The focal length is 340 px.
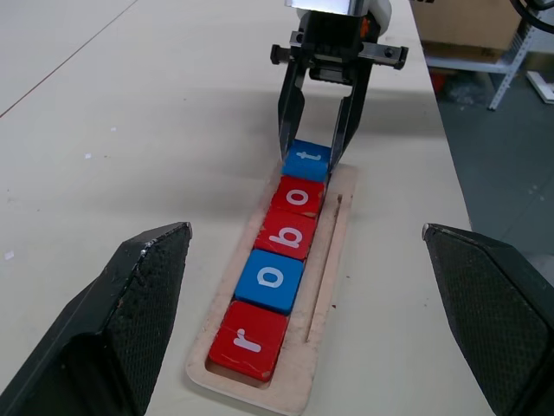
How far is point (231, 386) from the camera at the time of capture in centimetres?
15.6

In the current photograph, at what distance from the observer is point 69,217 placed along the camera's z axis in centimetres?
22.1

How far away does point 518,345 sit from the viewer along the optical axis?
63mm

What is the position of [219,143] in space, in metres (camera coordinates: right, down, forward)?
(-0.046, -0.054, 0.275)

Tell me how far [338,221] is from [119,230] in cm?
14.0

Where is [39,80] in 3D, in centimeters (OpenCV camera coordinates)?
(-21.9, -12.0, 31.1)

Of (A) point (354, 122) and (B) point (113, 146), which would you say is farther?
(B) point (113, 146)

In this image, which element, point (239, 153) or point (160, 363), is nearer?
point (160, 363)

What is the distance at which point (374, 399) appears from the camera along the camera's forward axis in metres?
0.156

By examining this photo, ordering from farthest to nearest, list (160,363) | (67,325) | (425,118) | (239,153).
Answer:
1. (425,118)
2. (239,153)
3. (160,363)
4. (67,325)

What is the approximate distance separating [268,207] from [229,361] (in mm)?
103

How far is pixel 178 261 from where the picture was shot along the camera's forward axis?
0.093 meters

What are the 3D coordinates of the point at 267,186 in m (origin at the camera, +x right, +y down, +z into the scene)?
(-0.006, -0.017, 0.244)

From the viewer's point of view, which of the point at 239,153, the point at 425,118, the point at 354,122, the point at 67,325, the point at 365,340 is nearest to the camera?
the point at 67,325

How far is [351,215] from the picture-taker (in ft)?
0.758

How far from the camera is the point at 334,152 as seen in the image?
23.5cm

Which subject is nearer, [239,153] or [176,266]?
[176,266]

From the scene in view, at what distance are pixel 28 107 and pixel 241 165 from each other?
0.201 meters

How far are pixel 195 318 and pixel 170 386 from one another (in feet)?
0.113

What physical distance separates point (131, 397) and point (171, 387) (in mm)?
105

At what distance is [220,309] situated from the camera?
180 millimetres

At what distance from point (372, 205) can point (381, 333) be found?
3.57 inches

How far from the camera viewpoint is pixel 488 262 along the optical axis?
7.2 cm
